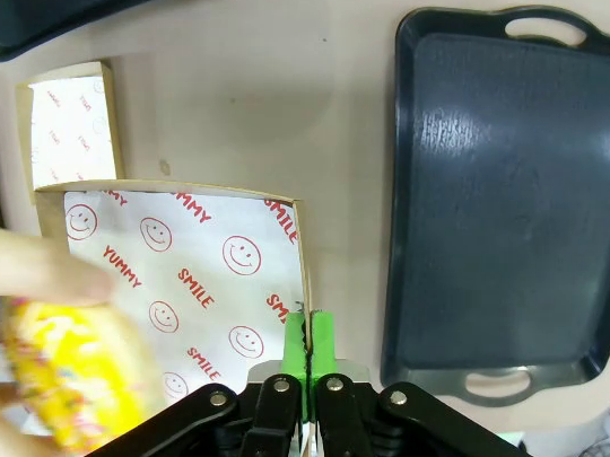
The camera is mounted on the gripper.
depth from camera for point [201, 412]
Answer in a sentence.
=> I'd estimate 10.2 cm.
What's the range from the camera to point [106, 278]? Tell me briefly.
=> 17.9 cm from the camera.
Could you work out the distance between point [276, 340] and point [201, 412]? Answer in a sentence.
=> The distance is about 7.3 cm.
depth of point [210, 42]
Tell me briefly.
=> About 34.6 cm from the camera.
So how far away from us is point [534, 326] in this picture? Answer in a sentence.
=> It's 40.1 cm away.
